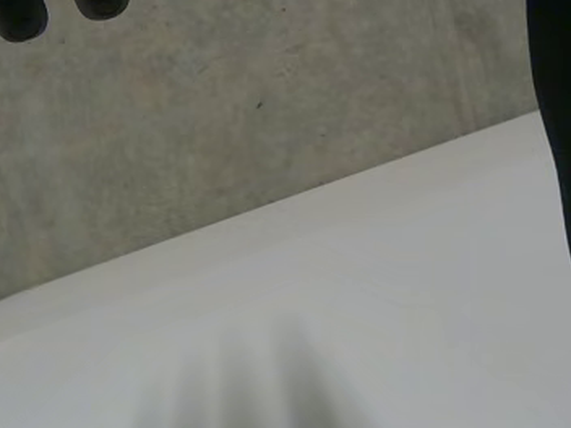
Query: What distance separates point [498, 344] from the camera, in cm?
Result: 30.5 centimetres
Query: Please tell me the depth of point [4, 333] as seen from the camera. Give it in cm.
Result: 54.8 centimetres
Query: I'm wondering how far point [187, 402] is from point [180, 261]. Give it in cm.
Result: 26.2 centimetres
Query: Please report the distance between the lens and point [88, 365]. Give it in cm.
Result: 41.5 centimetres
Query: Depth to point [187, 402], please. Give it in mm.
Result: 329 millimetres
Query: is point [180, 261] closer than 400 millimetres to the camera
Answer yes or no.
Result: no
